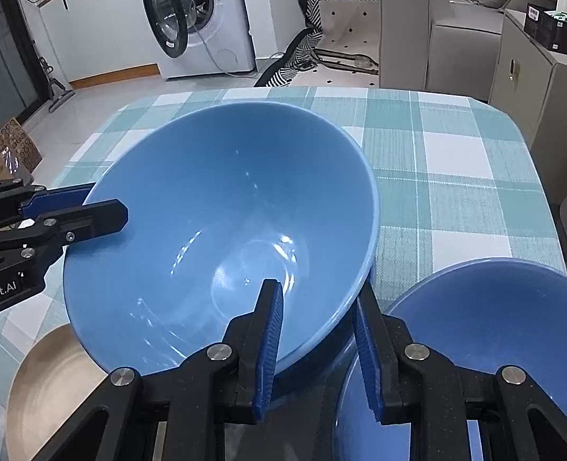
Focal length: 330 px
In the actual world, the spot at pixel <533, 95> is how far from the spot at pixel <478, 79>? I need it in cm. 57.6
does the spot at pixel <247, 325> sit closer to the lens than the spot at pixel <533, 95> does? yes
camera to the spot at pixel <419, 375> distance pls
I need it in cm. 6.7
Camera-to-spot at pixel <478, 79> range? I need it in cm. 96.4
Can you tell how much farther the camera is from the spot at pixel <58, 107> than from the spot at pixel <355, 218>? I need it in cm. 183.6
